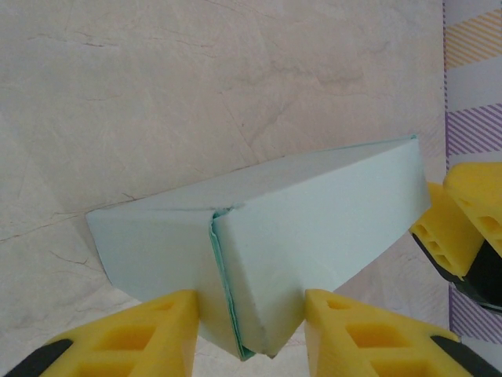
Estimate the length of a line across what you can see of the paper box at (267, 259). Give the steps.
Physical size: about 14.4 cm
Edges: (135, 297), (418, 217)
Apparent size = sqrt((418 - 135)^2 + (297 - 217)^2) = 294 px
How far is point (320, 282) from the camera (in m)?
0.10
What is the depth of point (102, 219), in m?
0.13
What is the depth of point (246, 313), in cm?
8.3
